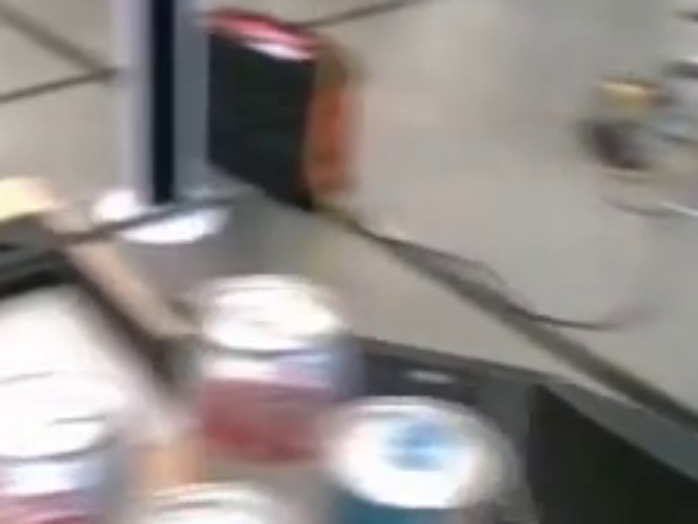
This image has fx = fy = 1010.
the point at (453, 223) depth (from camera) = 2.52 m
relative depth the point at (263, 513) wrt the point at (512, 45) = -3.30 m
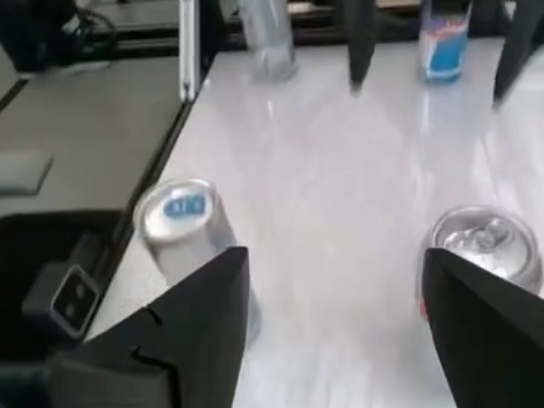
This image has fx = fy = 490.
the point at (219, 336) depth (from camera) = 0.08 m
